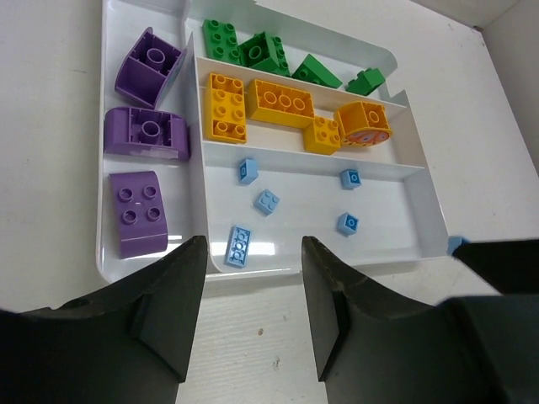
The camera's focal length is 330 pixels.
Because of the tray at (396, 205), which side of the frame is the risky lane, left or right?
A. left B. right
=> B
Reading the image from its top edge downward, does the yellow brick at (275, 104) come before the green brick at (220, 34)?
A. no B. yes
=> A
